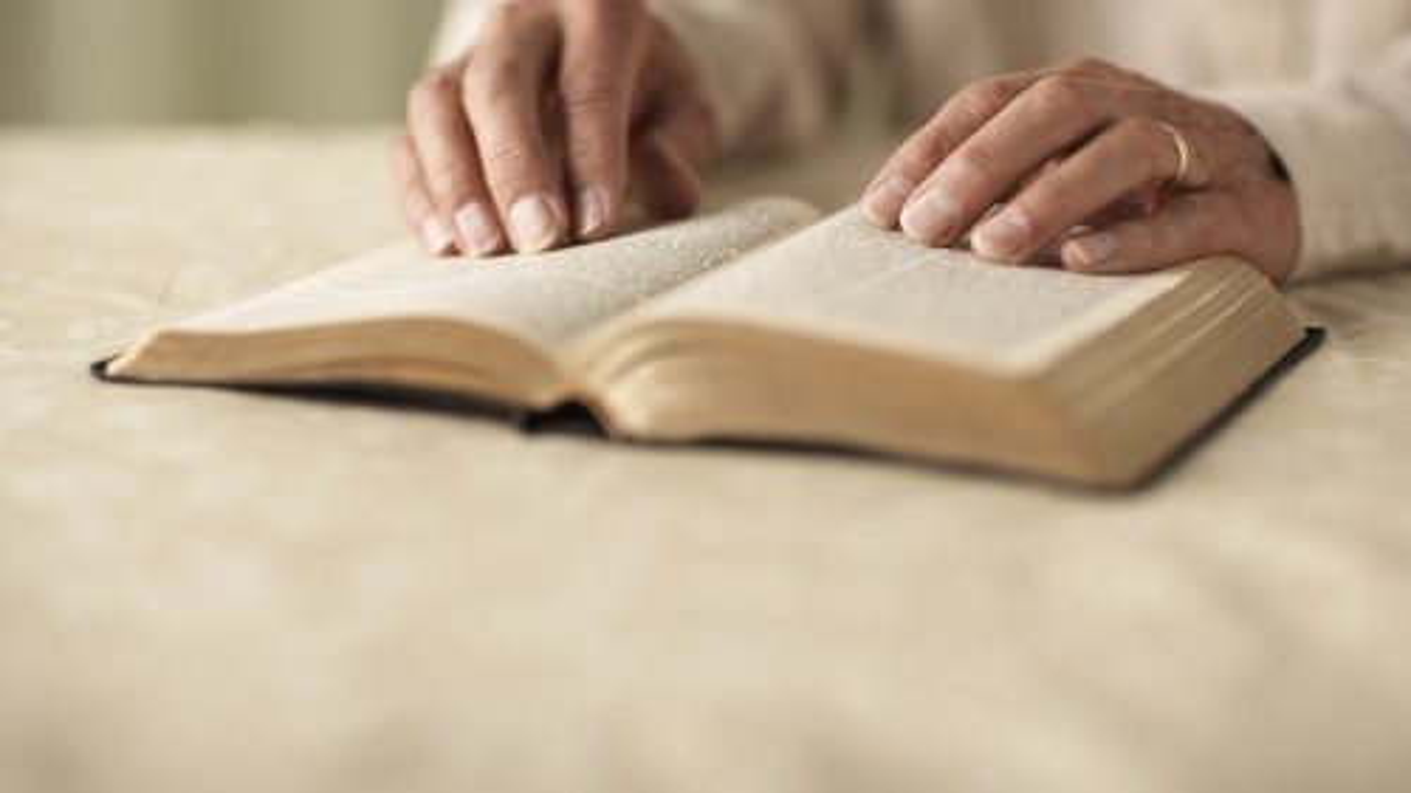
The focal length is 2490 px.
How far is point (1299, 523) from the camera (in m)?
0.603
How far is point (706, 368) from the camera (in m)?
0.634
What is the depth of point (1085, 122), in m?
0.757
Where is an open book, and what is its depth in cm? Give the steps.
Position in the image: (774, 342)
Opposite edges: (114, 359), (1299, 342)
Size in pixels = √((1299 − 114)² + (359 − 342)²) = 1185 px
True size ≈ 31.0 cm
Distance = focal length × true size ÷ size in pixels = 2490 × 31.0 ÷ 1185 = 65.1 cm
